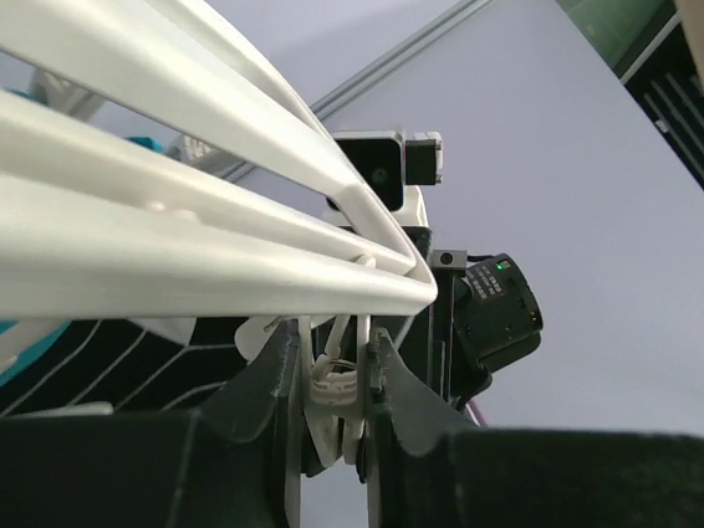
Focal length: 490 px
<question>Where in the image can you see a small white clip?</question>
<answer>(341, 383)</answer>
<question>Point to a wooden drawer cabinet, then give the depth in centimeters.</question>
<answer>I don't see a wooden drawer cabinet.</answer>
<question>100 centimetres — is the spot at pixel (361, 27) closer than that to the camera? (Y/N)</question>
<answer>Y</answer>
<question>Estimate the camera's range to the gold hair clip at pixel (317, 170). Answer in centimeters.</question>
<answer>This image doesn't seem to have a gold hair clip in it.</answer>
